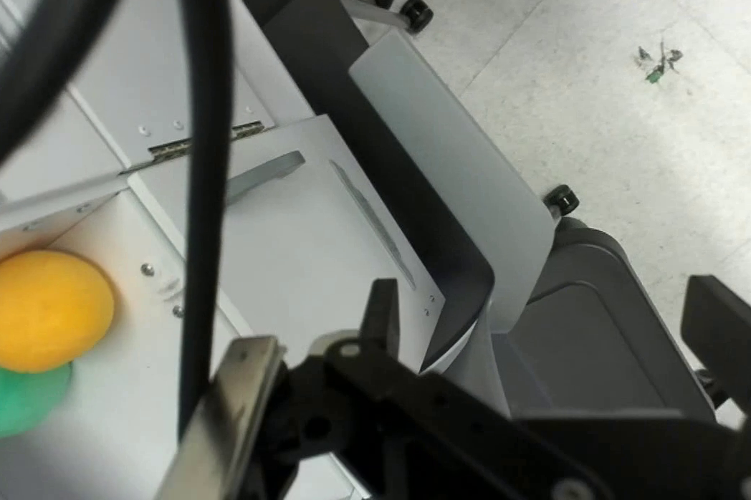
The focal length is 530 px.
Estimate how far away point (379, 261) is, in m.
0.501
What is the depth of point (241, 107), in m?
0.430
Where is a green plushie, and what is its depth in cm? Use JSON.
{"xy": [27, 393], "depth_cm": 30.0}
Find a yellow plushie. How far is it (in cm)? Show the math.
Location: (52, 300)
Opposite edges: (52, 251), (52, 368)
Apparent size = 368 − 251 = 117 px
Physical size ≈ 6.4 cm
Distance = focal length × physical size / apparent size = 530 × 6.4 / 117 = 29.0 cm
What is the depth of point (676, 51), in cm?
95.9
